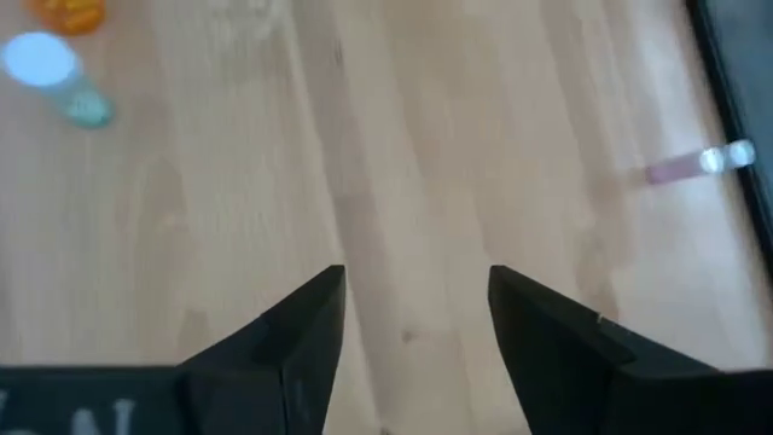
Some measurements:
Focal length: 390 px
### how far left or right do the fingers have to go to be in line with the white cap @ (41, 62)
About 17.2 centimeters to the left, I think.

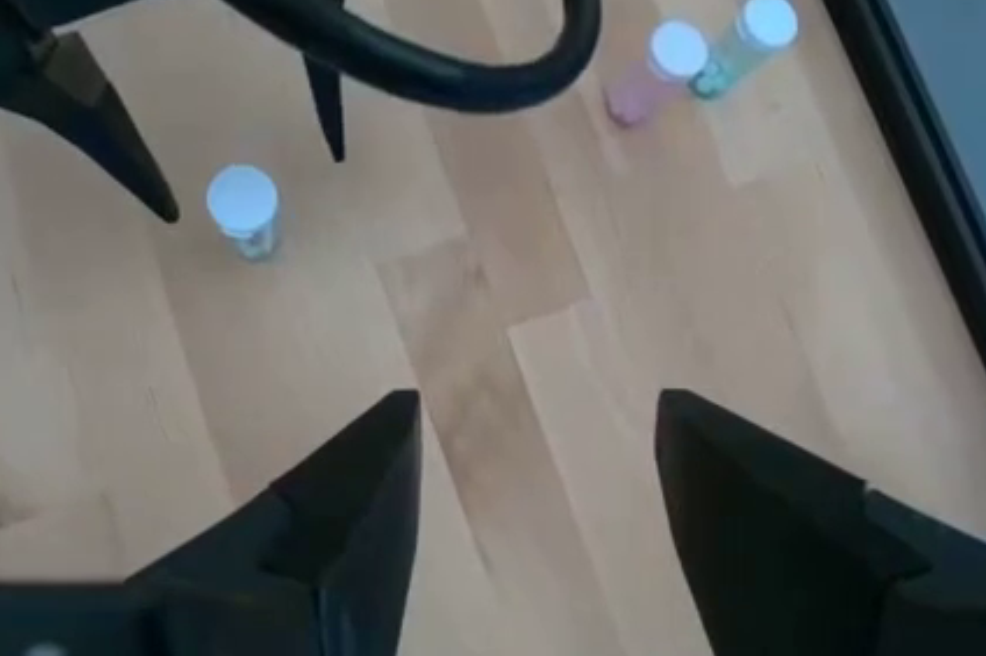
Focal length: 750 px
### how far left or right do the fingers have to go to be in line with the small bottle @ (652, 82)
About 7.8 centimeters to the right, I think.

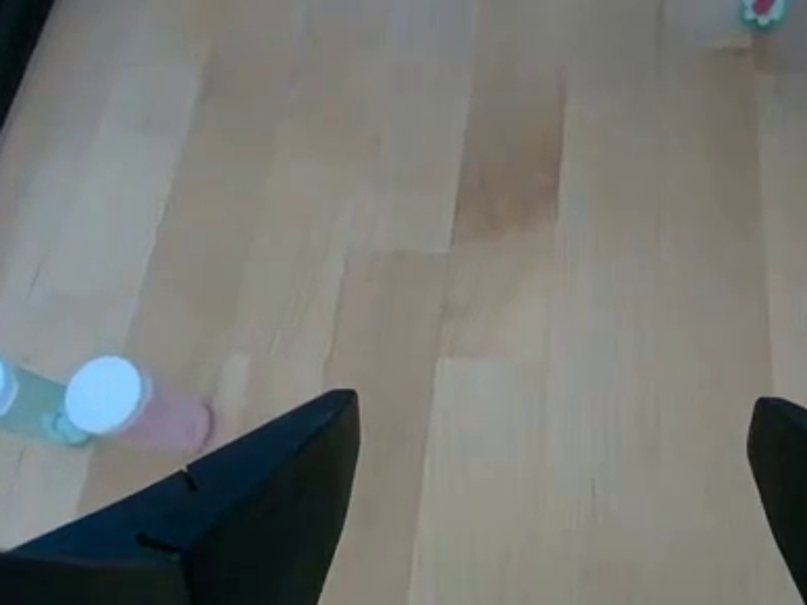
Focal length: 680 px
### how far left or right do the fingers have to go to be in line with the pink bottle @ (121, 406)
About 13.7 centimeters to the left, I think.

